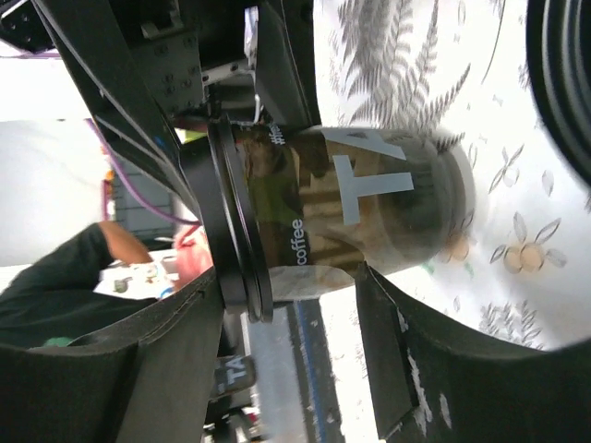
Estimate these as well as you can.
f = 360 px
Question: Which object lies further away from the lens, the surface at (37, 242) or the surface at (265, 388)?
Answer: The surface at (37, 242) sits farther back.

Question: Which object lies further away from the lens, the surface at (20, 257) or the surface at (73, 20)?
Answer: The surface at (20, 257) sits farther back.

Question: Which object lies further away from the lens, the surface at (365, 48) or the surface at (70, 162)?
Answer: The surface at (70, 162) sits farther back.

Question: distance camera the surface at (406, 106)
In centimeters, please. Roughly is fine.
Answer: Close to 19 centimetres.

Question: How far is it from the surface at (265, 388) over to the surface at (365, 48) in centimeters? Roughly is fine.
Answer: Straight line: 61 centimetres.

